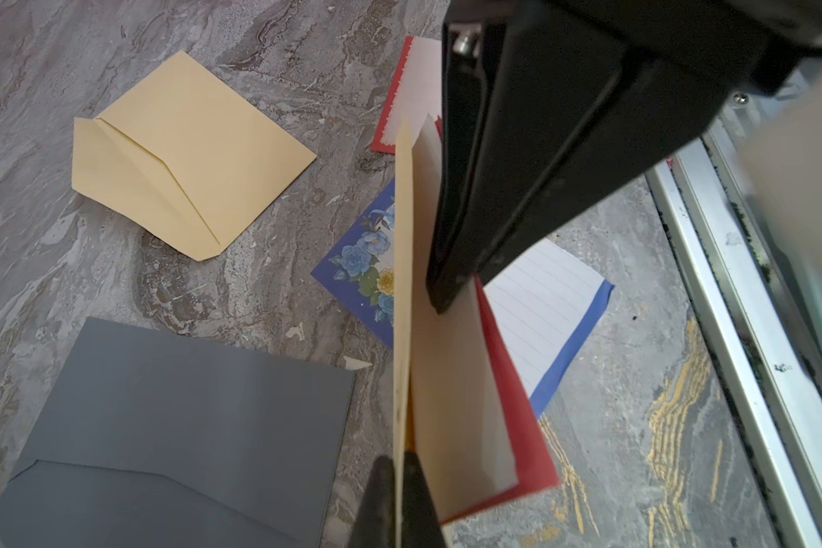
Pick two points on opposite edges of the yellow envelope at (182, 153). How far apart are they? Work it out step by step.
Actual span: about 14.5 cm
Endpoints: (131, 219), (233, 90)
Apparent span = sqrt((233 - 131)^2 + (219 - 90)^2) = 164 px
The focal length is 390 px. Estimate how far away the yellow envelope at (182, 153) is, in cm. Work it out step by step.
Depth = focal length * actual span / apparent span = 390 * 14.5 / 164 = 34.5 cm
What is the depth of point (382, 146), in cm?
32.4
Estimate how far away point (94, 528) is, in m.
0.240
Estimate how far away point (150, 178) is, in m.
0.342
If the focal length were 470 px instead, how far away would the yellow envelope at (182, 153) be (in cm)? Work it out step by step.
Depth = focal length * actual span / apparent span = 470 * 14.5 / 164 = 41.6 cm
